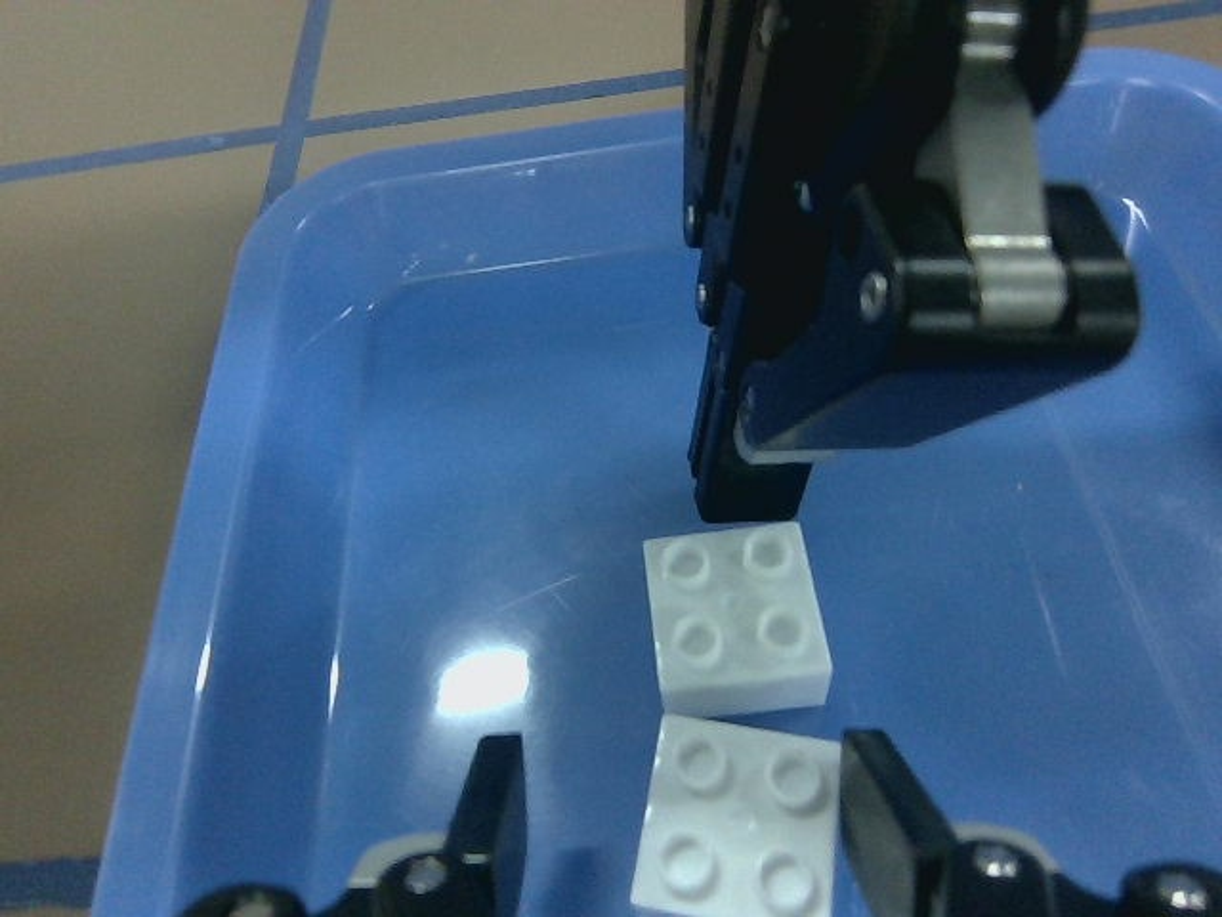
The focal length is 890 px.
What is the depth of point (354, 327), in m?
0.248
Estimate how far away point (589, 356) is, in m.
0.236
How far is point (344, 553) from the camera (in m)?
0.211
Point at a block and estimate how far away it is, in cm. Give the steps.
Position in the image: (745, 801)
Endpoints: (647, 810), (835, 841)
Apparent span = √((835 − 647)² + (841 − 810)²) = 191 px
Real span ≈ 3.2 cm
Depth = focal length × real span ÷ apparent span = 890 × 3.2 ÷ 191 = 14.9 cm
